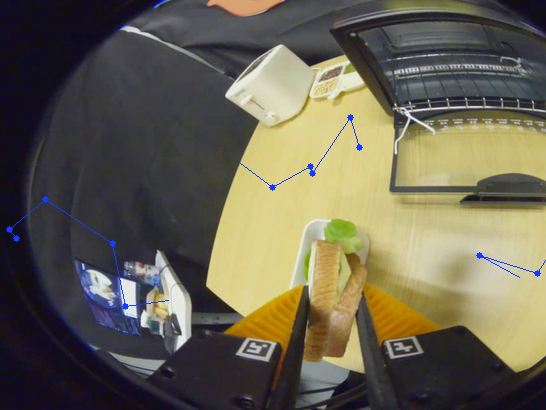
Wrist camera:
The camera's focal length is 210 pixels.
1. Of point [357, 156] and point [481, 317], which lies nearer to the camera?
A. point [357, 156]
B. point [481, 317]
B
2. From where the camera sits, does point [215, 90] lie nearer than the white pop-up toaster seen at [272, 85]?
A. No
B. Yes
A
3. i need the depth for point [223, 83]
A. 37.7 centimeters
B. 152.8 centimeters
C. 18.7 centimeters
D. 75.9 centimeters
D
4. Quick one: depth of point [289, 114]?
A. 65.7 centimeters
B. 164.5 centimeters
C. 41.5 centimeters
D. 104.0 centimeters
C
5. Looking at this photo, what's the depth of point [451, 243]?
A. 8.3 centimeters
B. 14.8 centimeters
B
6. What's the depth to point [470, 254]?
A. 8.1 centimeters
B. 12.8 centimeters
B
